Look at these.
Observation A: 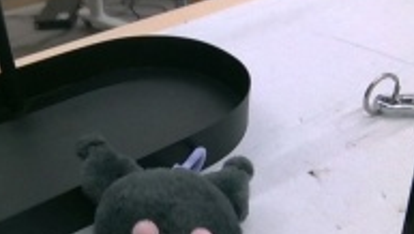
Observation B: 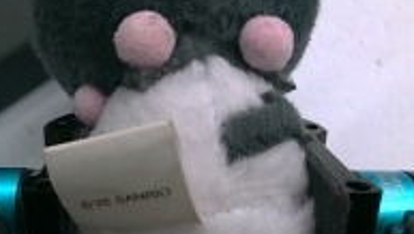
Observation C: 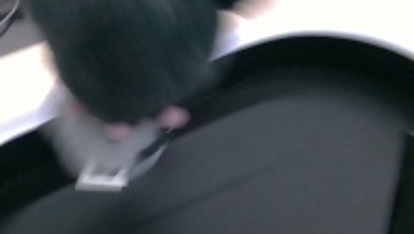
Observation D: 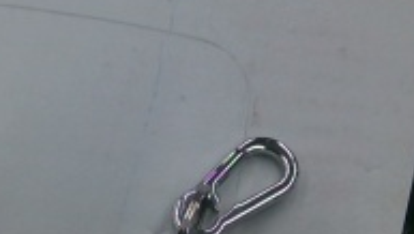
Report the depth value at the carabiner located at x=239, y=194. Approx. 0.164 metres
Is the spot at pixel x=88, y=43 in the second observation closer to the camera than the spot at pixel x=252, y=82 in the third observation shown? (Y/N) Y
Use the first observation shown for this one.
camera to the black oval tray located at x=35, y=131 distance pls Approx. 0.323 metres
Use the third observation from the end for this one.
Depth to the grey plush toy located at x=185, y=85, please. Approx. 0.071 metres
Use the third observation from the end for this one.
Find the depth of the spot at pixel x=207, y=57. Approx. 0.073 metres
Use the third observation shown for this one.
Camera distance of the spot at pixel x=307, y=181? Approx. 0.262 metres
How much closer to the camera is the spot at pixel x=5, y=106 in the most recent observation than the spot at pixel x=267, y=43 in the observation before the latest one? 0.123 metres
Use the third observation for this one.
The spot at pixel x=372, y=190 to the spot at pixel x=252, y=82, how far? Approx. 0.095 metres
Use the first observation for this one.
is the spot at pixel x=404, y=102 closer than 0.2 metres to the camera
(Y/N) N
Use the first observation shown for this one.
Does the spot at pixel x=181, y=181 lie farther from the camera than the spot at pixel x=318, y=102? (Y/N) N
